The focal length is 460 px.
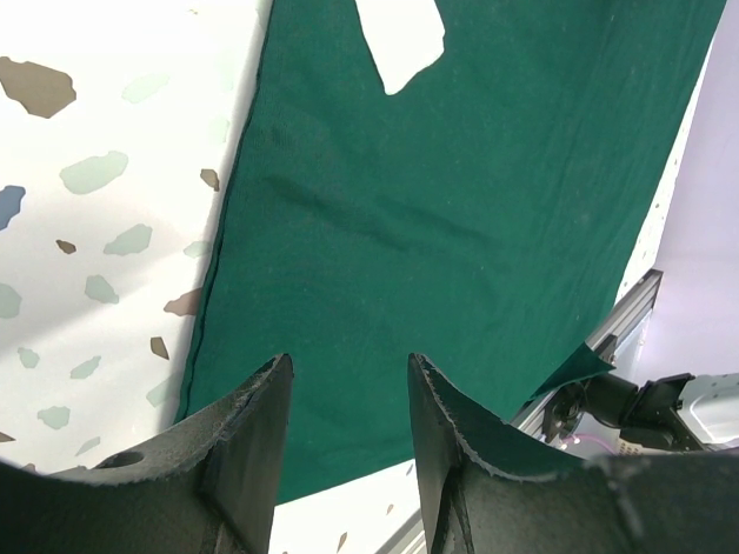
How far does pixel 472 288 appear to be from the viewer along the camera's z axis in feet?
1.108

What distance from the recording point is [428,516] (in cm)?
9.6

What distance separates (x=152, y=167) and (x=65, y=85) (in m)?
0.034

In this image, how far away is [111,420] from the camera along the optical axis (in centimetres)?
17.8

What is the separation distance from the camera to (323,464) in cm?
27.8

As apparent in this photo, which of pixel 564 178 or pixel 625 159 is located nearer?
pixel 564 178

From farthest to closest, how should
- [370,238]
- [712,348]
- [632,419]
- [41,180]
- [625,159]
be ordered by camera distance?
1. [712,348]
2. [632,419]
3. [625,159]
4. [370,238]
5. [41,180]

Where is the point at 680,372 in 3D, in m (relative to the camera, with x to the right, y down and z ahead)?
(0.567, 0.174, 0.817)

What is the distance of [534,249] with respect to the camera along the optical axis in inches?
15.48

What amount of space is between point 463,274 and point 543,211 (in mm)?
112

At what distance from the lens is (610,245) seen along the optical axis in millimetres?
538

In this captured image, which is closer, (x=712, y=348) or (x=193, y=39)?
(x=193, y=39)

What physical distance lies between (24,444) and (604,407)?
2.025ft

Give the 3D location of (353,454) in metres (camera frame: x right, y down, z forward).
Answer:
(-0.010, 0.116, 0.297)

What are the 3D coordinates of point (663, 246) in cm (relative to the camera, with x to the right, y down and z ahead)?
(48.7, -5.1, 74.8)

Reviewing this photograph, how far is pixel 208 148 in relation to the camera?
0.562 ft

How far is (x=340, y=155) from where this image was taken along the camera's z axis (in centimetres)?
21.0

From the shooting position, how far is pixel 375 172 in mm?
229

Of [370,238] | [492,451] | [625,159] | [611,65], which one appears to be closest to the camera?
[492,451]

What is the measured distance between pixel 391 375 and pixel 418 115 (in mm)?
160

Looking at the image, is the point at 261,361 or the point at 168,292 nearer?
the point at 168,292

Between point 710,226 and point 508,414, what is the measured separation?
1.572 ft

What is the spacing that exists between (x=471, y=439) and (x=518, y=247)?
312mm
